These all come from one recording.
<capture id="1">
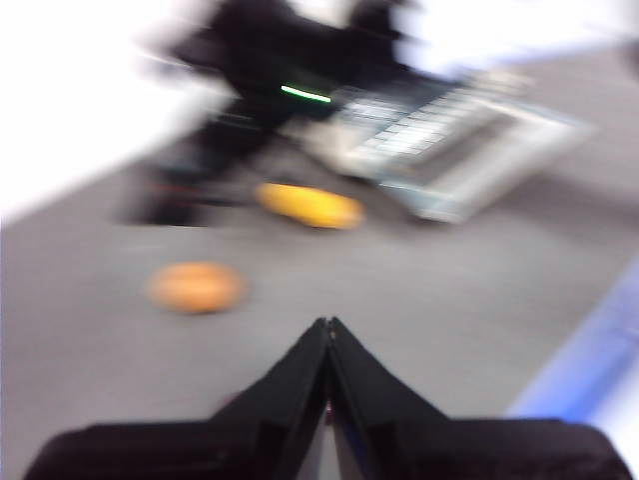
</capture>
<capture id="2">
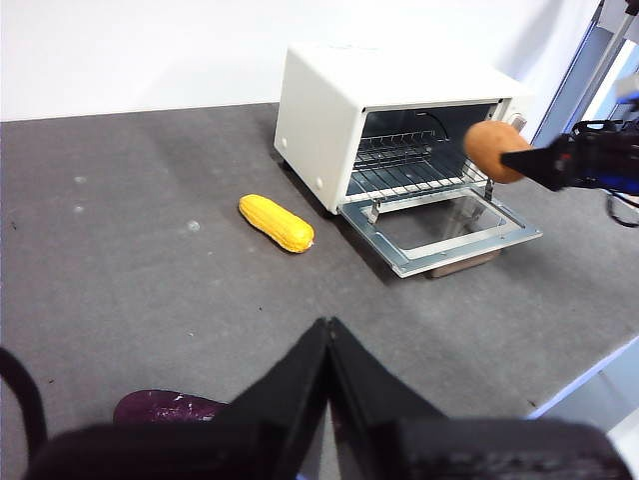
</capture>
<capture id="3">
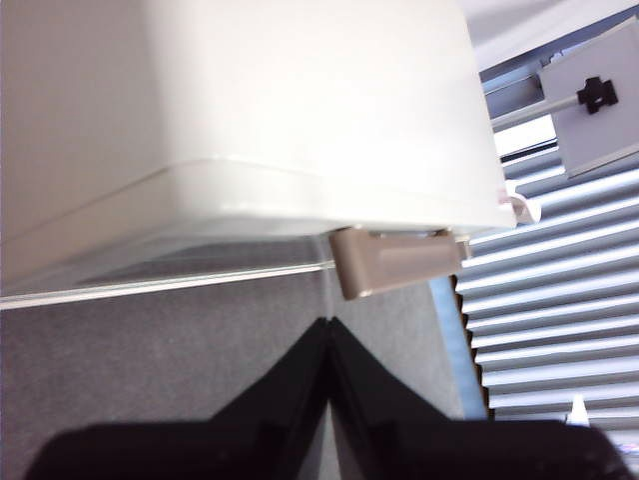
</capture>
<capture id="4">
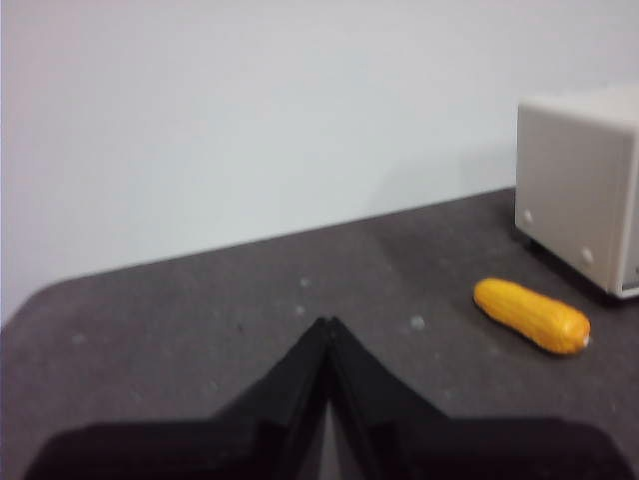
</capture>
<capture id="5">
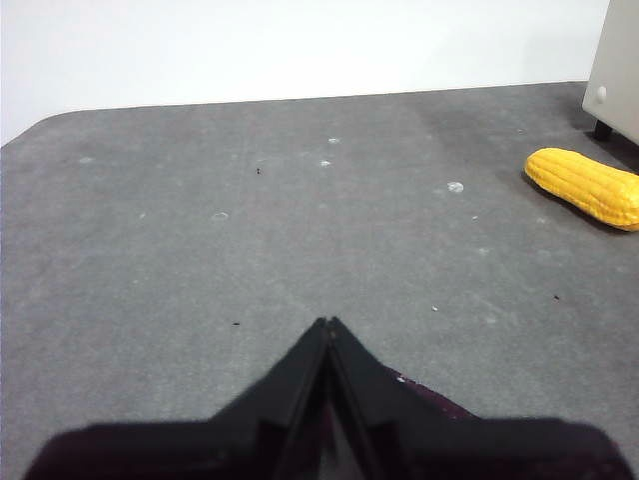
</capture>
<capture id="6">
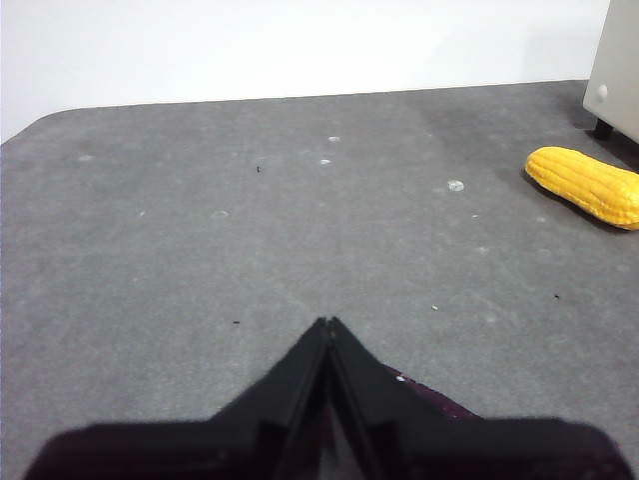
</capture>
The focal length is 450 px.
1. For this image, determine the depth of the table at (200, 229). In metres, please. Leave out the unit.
0.399
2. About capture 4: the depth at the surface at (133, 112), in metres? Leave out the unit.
0.691
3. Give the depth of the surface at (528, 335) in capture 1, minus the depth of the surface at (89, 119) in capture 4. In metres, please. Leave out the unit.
-0.189
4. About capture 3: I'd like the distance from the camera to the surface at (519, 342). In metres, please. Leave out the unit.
2.518
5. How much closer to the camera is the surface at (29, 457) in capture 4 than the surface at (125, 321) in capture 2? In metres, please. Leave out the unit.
0.078
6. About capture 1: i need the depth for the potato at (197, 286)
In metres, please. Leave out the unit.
0.571
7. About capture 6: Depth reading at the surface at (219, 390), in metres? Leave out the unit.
0.257
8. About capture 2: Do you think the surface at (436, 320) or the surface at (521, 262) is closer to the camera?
surface at (436, 320)
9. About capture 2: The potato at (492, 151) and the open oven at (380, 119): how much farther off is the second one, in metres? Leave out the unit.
0.231
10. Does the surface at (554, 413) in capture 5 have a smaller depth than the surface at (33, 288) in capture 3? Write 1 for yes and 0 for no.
0
